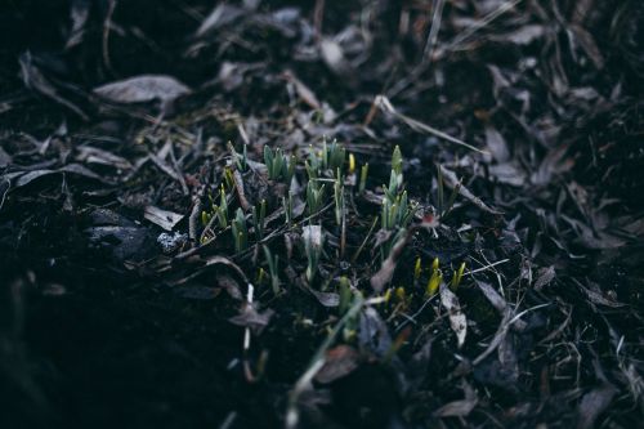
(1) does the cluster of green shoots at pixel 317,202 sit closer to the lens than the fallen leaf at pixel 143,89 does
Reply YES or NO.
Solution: YES
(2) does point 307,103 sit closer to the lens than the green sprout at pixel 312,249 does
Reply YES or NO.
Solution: NO
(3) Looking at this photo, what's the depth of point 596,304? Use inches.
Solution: 17.1 in
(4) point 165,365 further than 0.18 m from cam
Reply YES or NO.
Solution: YES
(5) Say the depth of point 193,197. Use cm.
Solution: 45.9 cm
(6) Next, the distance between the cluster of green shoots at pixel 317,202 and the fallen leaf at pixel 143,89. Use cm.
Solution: 23.9 cm
